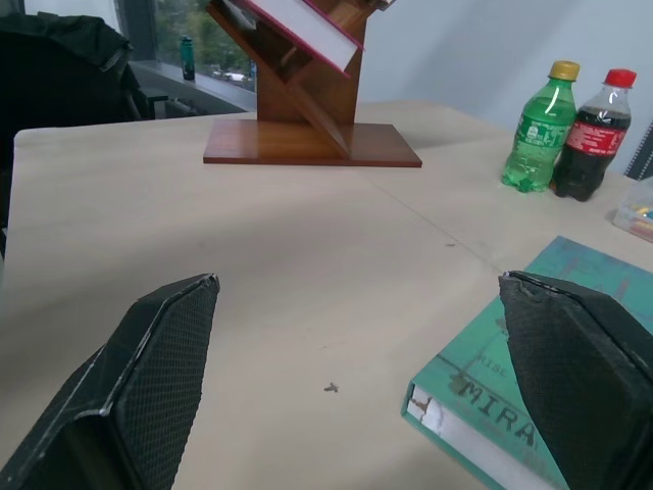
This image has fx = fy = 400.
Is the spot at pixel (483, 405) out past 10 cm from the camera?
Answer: yes
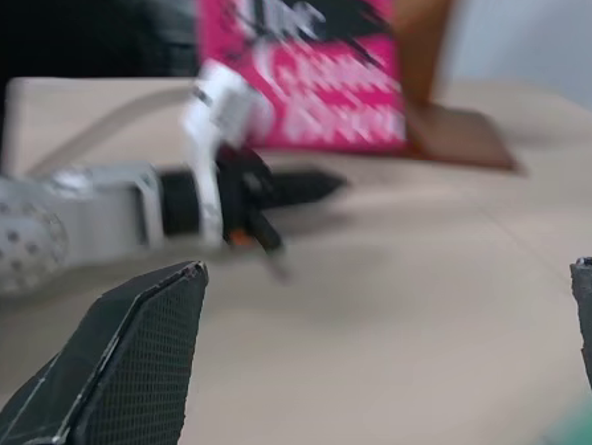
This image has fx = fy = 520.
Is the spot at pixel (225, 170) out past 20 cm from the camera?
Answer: yes
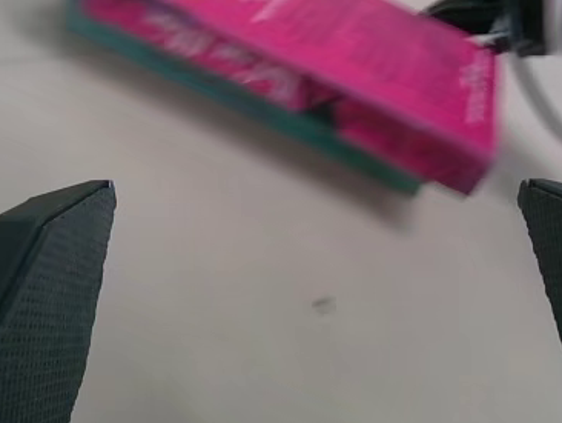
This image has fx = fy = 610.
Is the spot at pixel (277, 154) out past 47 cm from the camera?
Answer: no
